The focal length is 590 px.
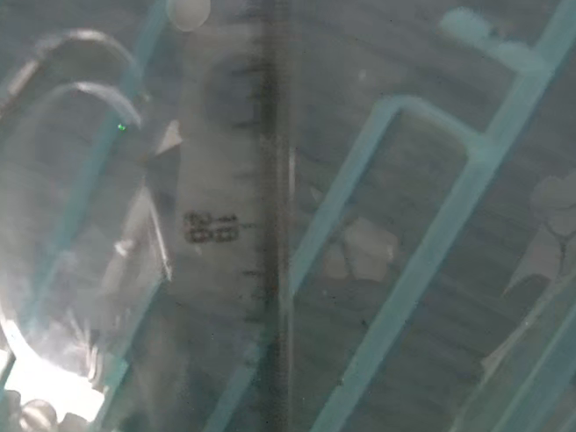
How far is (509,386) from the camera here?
104mm

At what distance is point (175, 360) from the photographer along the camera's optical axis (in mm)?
100

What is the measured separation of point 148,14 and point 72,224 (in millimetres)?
33

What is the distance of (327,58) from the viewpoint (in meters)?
0.092

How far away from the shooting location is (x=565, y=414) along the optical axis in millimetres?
105

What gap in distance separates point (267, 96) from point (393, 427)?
0.188 feet

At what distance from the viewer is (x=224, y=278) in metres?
0.098

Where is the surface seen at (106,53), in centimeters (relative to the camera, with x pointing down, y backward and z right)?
(-2.3, -8.9, -2.8)

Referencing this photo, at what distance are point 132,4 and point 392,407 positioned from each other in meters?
0.075

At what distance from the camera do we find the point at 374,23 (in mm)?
91

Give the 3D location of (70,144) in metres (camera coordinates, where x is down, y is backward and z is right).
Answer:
(-0.011, -0.092, -0.035)

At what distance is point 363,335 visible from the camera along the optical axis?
0.331ft

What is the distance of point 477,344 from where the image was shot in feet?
0.336

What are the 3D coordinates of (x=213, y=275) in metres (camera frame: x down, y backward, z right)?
(0.009, -0.097, -0.013)

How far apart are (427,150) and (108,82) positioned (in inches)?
1.99

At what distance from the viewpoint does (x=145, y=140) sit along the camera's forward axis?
0.303 feet

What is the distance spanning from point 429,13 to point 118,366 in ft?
0.240
